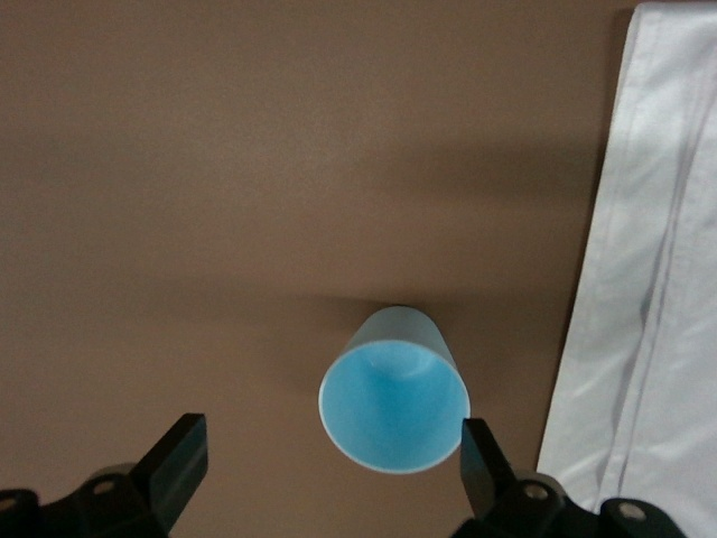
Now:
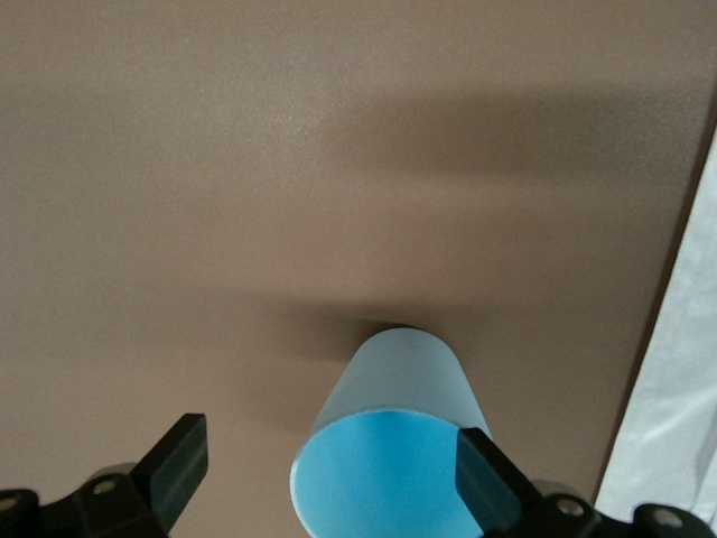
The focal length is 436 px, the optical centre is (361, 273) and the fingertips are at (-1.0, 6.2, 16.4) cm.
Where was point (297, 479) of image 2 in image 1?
[323, 402]
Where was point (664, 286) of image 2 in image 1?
[578, 278]
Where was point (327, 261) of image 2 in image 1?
[337, 258]
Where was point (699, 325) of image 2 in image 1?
[604, 306]
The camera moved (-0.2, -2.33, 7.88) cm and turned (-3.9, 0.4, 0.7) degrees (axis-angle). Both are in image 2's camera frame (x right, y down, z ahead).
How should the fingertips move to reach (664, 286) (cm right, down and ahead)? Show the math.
Match in image 1: (578, 278)
Lens distortion: small
With the camera's turn undone = (578, 278) rotated by (3.9, -0.4, -0.7) degrees = (574, 246)
Shift in x = 574 - 664 = -90 px
Pixels from centre = 574 - 361 = 213 px
Depth = (focal length * move right - pixels from centre * move ahead) / shift = (436 * (-0.2) - 213 * 7.88) / (-90) = (-87.2 - 1678.44) / (-90) = -1765.64 / (-90) = 19.6 cm
Right of the camera ≈ 13.8 cm
Down from the camera ≈ 0.6 cm
From the fingertips = (right, down, depth) - fingertips = (13.8, 0.6, 19.6) - (-1.0, 6.2, 16.4) = (14.8, -5.6, 3.2) cm
Would the fingertips close on that exact spot? no
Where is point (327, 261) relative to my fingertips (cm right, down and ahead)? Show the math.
Match in image 1: (337, 258)
Lens distortion: small
With the camera's turn undone = (337, 258) rotated by (3.9, -0.4, -0.7) degrees = (333, 228)
Shift in y = 228 - 261 = -33 px
Pixels from centre = 228 - 273 = -45 px
Depth = (focal length * move down - pixels from centre * move ahead) / shift = (436 * (-2.33) - (-45) * 7.88) / (-33) = (-1015.88 - (-354.6)) / (-33) = -661.28 / (-33) = 20.0 cm
Right of the camera = (x - centre x) * depth / focal length = (327 - 361) * 20.0 / 436 = -1.6 cm
Down from the camera = (y - centre y) * depth / focal length = (261 - 273) * 20.0 / 436 = -0.6 cm
From the fingertips = (right, down, depth) - fingertips = (-1.6, -0.6, 20.0) - (-1.0, 6.2, 16.4) = (-0.6, -6.8, 3.6) cm
Would the fingertips close on that exact spot? no
